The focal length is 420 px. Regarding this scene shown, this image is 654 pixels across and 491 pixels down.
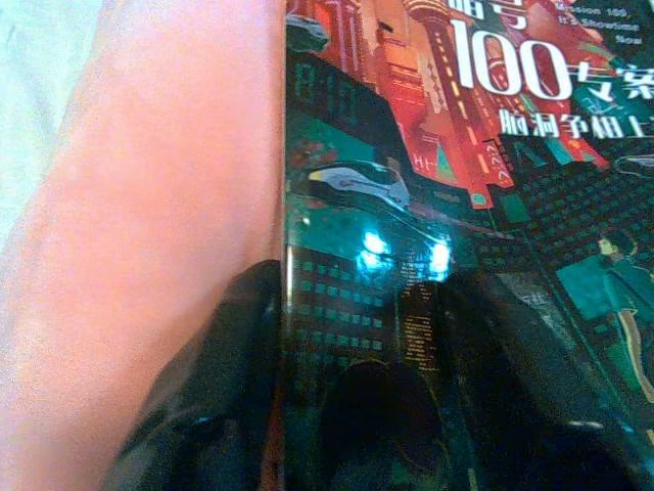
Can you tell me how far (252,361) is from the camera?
0.222 ft

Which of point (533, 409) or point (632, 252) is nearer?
point (533, 409)

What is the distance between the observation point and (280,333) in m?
0.089

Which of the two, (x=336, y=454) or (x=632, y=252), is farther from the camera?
(x=632, y=252)

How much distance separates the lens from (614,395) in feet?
0.321

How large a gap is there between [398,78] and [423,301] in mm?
71

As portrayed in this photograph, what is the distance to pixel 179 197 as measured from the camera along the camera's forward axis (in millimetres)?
109

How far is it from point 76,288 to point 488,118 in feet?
0.410

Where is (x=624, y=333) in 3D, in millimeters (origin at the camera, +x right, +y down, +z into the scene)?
(77, 22, 107)

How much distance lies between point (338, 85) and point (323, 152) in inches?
0.98

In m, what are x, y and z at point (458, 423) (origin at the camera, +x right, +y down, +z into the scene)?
(0.028, 0.038, 0.088)

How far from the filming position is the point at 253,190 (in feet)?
0.367

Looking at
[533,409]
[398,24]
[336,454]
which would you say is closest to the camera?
[533,409]

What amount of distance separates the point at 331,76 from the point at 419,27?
0.133ft

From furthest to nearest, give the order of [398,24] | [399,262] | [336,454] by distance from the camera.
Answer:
[398,24]
[399,262]
[336,454]

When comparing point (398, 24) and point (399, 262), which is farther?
point (398, 24)

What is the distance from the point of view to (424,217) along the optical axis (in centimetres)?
11.1

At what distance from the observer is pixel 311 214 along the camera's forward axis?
0.337 ft

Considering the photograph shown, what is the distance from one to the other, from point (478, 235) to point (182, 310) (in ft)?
0.258

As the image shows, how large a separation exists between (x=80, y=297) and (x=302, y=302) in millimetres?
52

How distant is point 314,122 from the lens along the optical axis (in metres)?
0.114

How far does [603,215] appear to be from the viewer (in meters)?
0.121

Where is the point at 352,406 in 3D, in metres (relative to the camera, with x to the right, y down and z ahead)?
(0.005, 0.033, 0.086)
